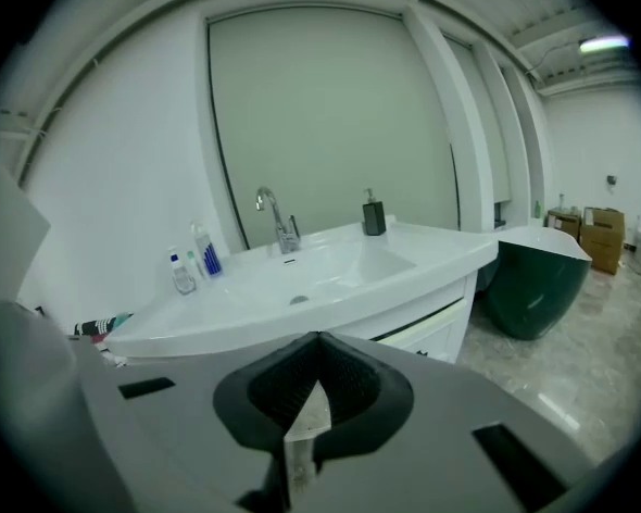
Relative to the camera, the surface at (443, 183) sits at a depth of 36.2 inches.
Judging by eye, the surface at (325, 180) is 32.0 inches from the camera.
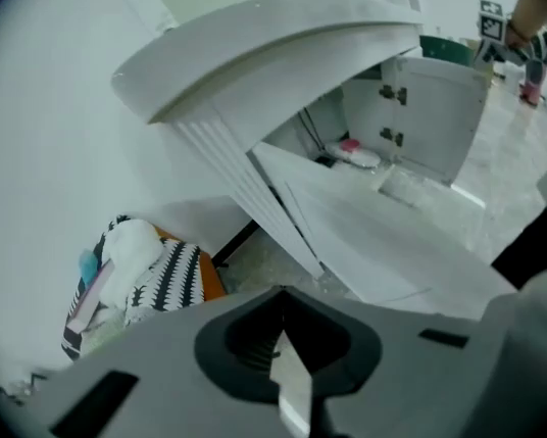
Relative to the camera, the surface at (221, 198) sits at a depth of 30.1 inches.
Judging by eye, the surface at (245, 231) is 39.5 inches from the camera.
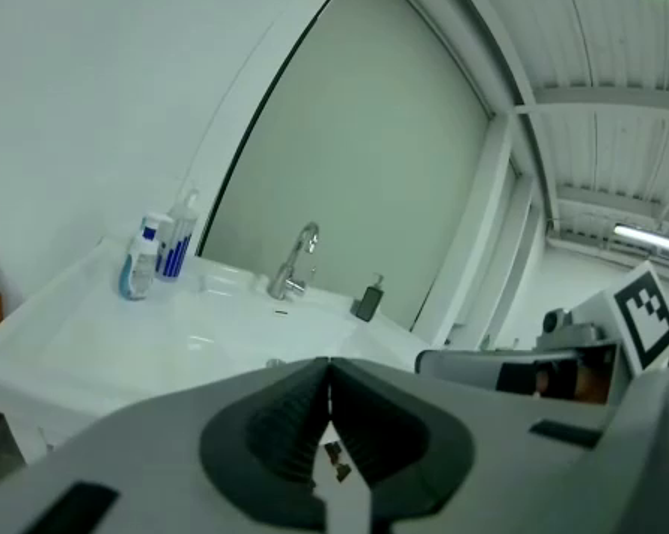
Relative to the camera, the surface at (382, 77) sits at a depth of 33.5 inches.
Judging by eye, the surface at (422, 195) is 48.5 inches from the camera.
